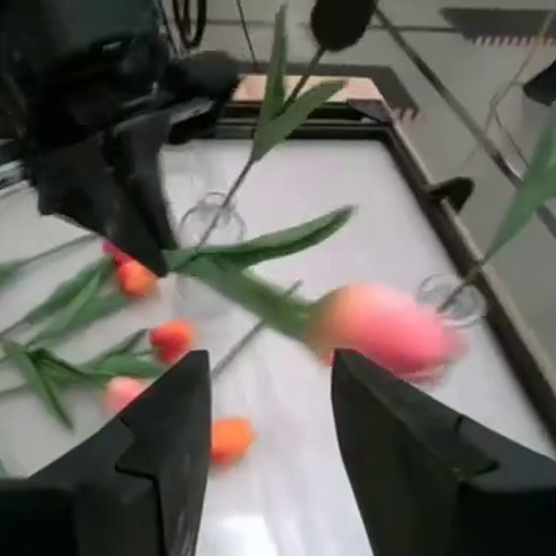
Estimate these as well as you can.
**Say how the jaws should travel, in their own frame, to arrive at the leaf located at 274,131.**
right by 23 millimetres, up by 31 millimetres, forward by 279 millimetres

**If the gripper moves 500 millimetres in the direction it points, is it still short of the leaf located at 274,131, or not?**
no

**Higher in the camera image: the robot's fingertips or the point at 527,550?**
the robot's fingertips

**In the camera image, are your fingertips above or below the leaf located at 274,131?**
below

